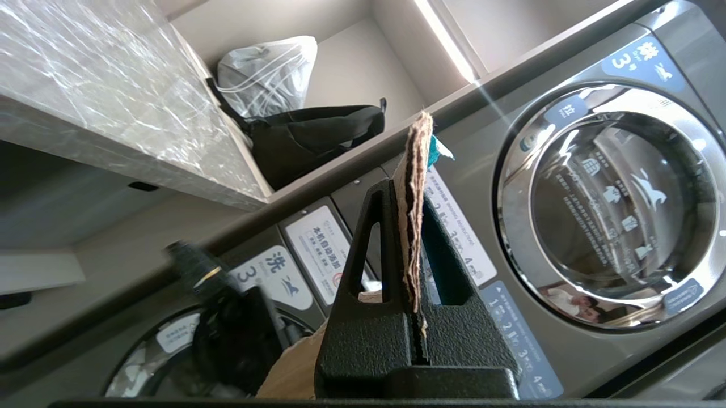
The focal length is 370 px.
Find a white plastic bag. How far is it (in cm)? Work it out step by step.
Position in the image: (263, 69)
Endpoints: (263, 43), (276, 113)
Apparent span = √((276 − 263)² + (113 − 43)²) = 71 px
Actual span ≈ 19.7 cm
Depth = focal length × actual span / apparent span = 370 × 19.7 / 71 = 102.7 cm
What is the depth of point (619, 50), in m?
0.747
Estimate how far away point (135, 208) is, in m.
0.764
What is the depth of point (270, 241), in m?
0.791
